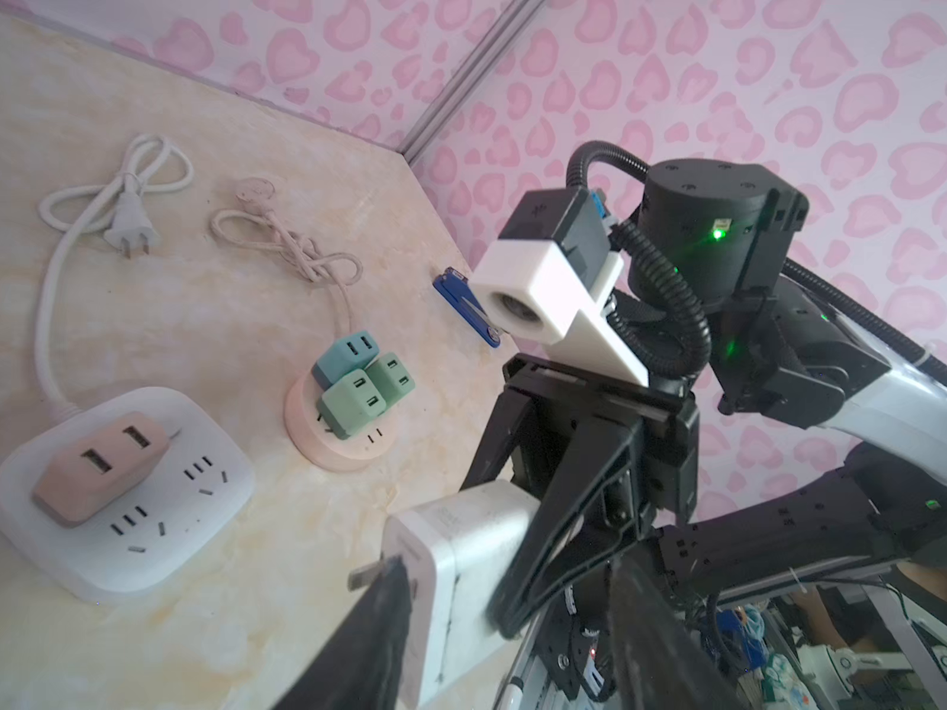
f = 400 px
Input: If pixel rows were numbered from the bottom of the photo upward, which of the white power strip near (x=110, y=558) or the white plug near (x=129, y=235) would sit on a lower-numbered row?
Output: the white power strip
Input: Suppose the white power strip near (x=110, y=558) were placed in the white plug near (x=129, y=235)'s spot. Would it appear smaller in the camera image than it does now?
Output: yes
Input: If the camera fired its flash, would the white plug near (x=129, y=235) catch more of that light than the white power strip near (x=110, y=558)?
Output: no
